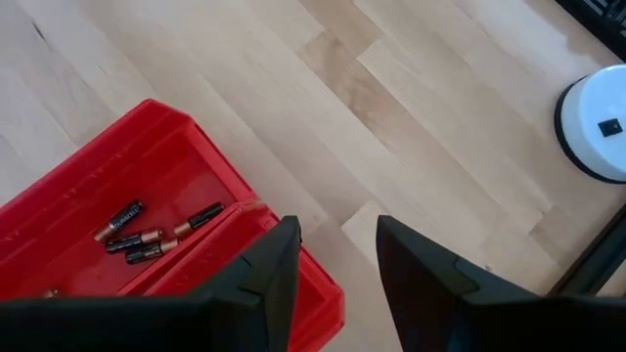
Q1. Must the gripper travel right to line up horizontally with the copper-topped battery at <197, 218>, which stays where it is?
A. No B. Yes
A1. A

Q2. To reach the red tray at <153, 160>, which vertical direction in the picture must the black-and-copper battery at <144, 238> travel?
A. down B. up
A2. B

Q3. Looking at the picture, are the fingertips to the right or to the left of the black-and-copper battery at <144, 238>?
A. left B. right
A3. B

Q4. Looking at this photo, which direction (right or left) should the gripper shift to line up with the red tray at <153, 160>?
A. right B. left
A4. B

Q5. In the displayed image, does the copper-topped battery at <197, 218> lie down or up relative to the red tray at <153, 160>?
A. up B. down
A5. B

